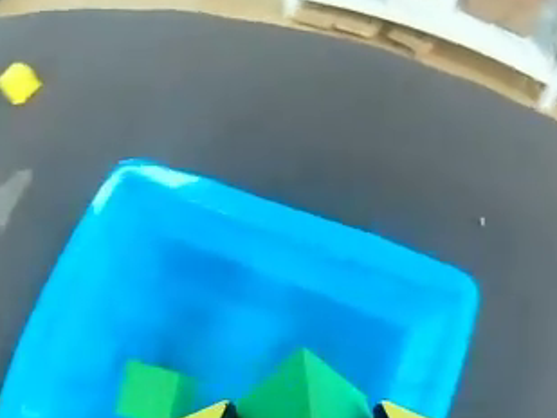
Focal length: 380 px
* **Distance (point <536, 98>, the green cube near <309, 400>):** 1.544 m
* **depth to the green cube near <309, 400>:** 0.089 m
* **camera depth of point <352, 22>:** 1.390 m
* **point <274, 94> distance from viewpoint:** 0.284 m
